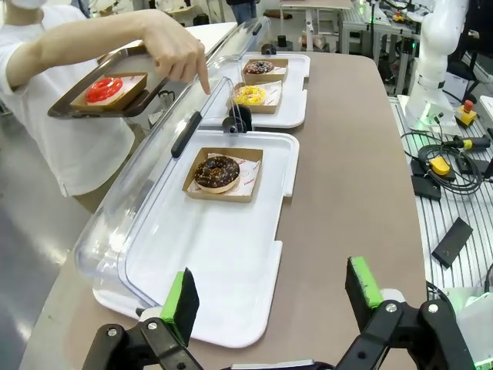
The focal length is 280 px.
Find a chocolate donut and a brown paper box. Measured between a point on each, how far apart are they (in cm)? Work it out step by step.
Chocolate donut: pixel (216, 175), depth ≈ 53.7 cm
Brown paper box: pixel (131, 96), depth ≈ 50.7 cm
Offset across the image ≈ 23.4 cm
Depth offset = 53.7 − 50.7 = 3.0 cm
Total distance = √(offset across the image² + depth offset²) = √(23.4² + 3.0²) = 23.6 cm
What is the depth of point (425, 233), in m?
0.593
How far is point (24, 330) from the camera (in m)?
1.229
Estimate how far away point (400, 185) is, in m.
0.524
